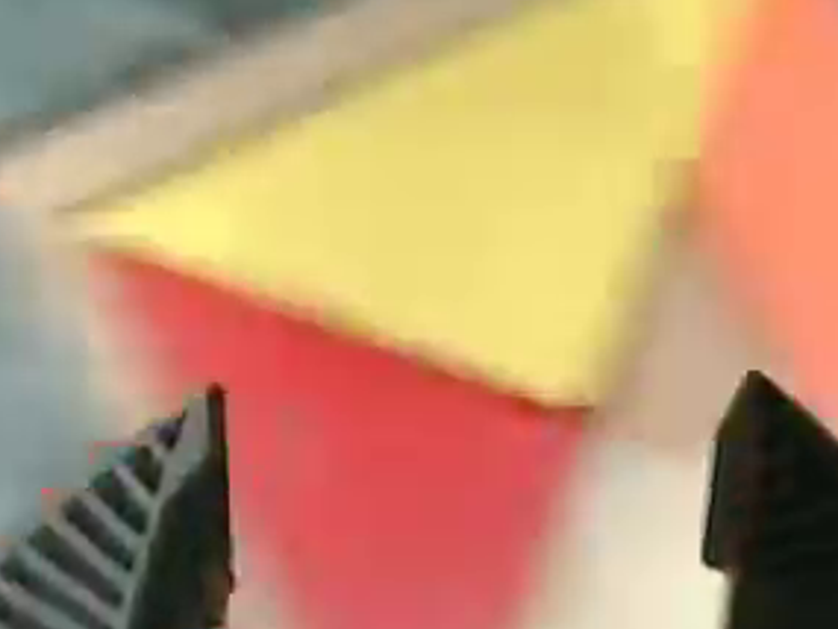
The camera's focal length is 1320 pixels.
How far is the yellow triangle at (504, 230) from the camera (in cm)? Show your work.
Physical span ≈ 4.9 cm
Endpoints: (424, 59), (587, 404)
Span in pixels = sqrt((587 - 424)^2 + (404 - 59)^2) = 382 px
Distance from the camera = focal length * physical span / span in pixels = 1320 * 4.9 / 382 = 16.9 cm
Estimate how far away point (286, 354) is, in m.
0.171
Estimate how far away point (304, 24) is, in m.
0.164
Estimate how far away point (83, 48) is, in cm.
17.3
